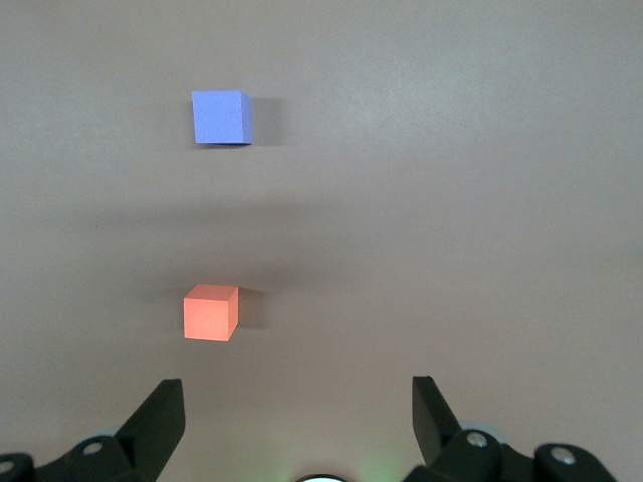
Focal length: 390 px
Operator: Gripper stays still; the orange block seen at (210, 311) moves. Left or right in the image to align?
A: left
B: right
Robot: B
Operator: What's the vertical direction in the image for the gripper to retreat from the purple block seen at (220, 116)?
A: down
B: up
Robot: A
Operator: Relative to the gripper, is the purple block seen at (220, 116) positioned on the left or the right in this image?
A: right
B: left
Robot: B
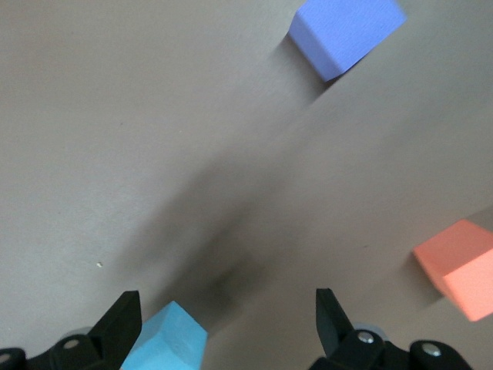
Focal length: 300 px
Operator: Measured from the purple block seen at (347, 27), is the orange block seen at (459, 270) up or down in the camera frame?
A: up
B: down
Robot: B
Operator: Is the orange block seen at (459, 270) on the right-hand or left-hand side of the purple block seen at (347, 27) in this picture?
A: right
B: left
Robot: A
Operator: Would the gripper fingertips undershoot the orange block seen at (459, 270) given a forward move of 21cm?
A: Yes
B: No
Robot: B
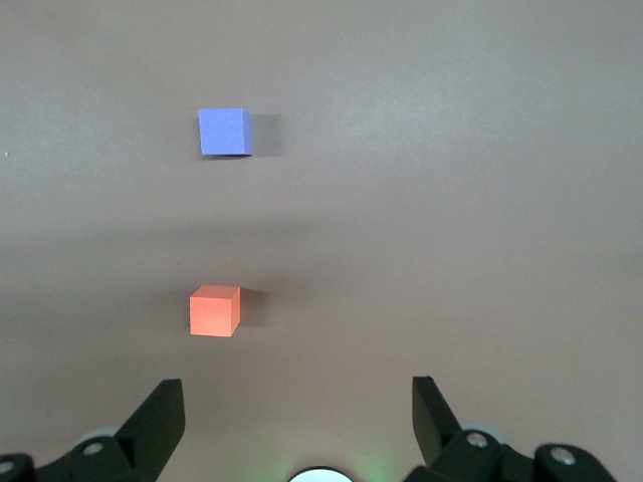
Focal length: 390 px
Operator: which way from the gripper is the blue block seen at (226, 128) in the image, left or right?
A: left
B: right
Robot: A
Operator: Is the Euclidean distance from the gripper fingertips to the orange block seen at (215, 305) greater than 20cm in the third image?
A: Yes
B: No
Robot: A
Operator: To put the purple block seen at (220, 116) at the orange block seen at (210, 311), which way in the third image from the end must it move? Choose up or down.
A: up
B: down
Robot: B
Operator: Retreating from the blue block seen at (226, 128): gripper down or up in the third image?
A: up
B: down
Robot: B
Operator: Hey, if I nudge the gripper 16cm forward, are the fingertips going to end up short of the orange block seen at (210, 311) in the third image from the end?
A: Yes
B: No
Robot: A
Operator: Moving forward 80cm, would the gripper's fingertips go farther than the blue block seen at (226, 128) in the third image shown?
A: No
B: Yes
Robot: B
